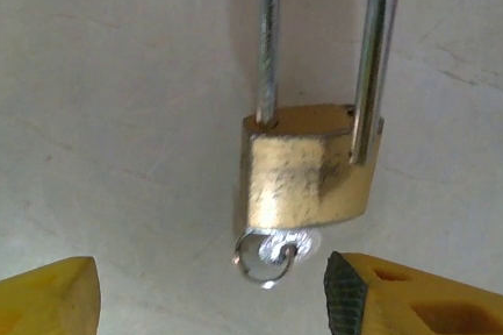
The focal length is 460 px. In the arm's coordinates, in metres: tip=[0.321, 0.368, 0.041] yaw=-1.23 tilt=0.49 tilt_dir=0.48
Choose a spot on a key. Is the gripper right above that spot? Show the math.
Key: at (272, 252)
Going straight down, the gripper lands at: (220, 244)
Error right in the picture ≈ 0.013 m
Error up in the picture ≈ -0.002 m
Picture right, in the arm's axes = (cos(yaw), sin(yaw)) = (cos(-1.23), sin(-1.23)) = (0.334, -0.942)
Picture up, in the arm's axes = (-sin(yaw), cos(yaw)) = (0.942, 0.334)
Move = error right * picture right + error up * picture up = 0.013 * (0.334, -0.942) + (-0.002) * (0.942, 0.334) = (0.002, -0.013) m
Goal = tip + move = (0.321, 0.368) + (0.002, -0.013) = (0.323, 0.355) m
Distance to move = sqrt(0.002^2 + (-0.013)^2) = 0.013 m
Lined up (within 0.02 m)? 0.013 < 0.02, so yes
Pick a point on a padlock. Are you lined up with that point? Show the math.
Padlock: at (304, 177)
Going straight down, the gripper lands at: (220, 244)
Error right in the picture ≈ 0.019 m
Error up in the picture ≈ 0.020 m
Picture right, in the arm's axes = (cos(yaw), sin(yaw)) = (cos(-1.23), sin(-1.23)) = (0.334, -0.942)
Picture up, in the arm's axes = (-sin(yaw), cos(yaw)) = (0.942, 0.334)
Move = error right * picture right + error up * picture up = 0.019 * (0.334, -0.942) + 0.020 * (0.942, 0.334) = (0.025, -0.011) m
Goal = tip + move = (0.321, 0.368) + (0.025, -0.011) = (0.346, 0.357) m
Distance to move = sqrt(0.025^2 + (-0.011)^2) = 0.027 m
Lined up (within 0.02 m)? 0.027 >= 0.02, so no
